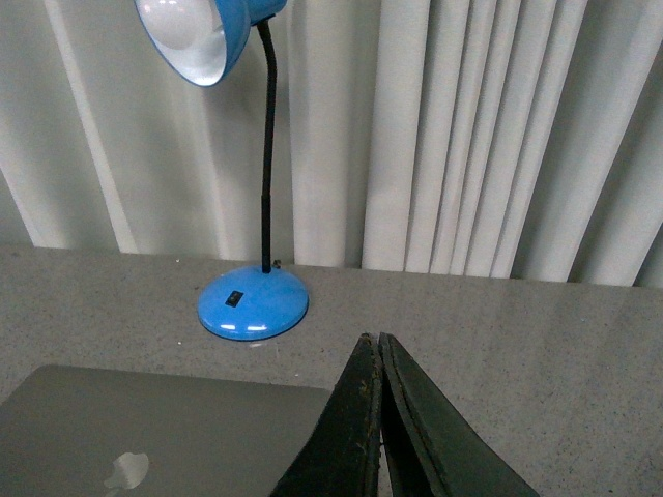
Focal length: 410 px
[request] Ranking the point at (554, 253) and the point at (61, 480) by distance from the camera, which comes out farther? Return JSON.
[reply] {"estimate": "point at (554, 253)"}
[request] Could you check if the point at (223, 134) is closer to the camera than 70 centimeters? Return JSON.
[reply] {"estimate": true}
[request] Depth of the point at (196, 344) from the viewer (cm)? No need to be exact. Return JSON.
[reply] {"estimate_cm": 47}
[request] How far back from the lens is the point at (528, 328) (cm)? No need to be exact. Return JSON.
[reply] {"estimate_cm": 50}
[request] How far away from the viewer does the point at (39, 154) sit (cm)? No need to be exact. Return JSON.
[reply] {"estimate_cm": 58}
